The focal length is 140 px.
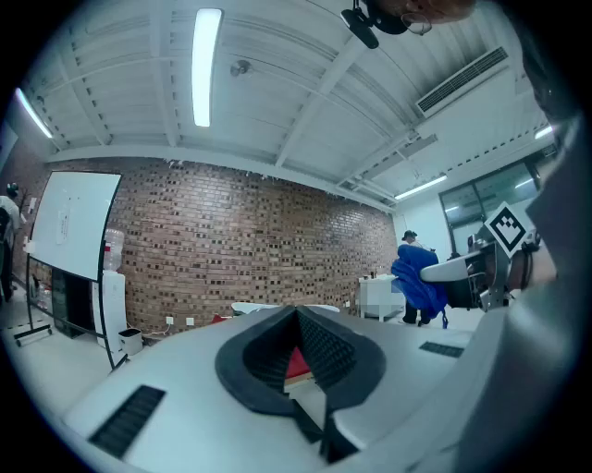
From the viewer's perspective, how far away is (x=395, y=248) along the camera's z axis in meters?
3.953

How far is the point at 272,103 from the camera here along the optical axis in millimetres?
1572
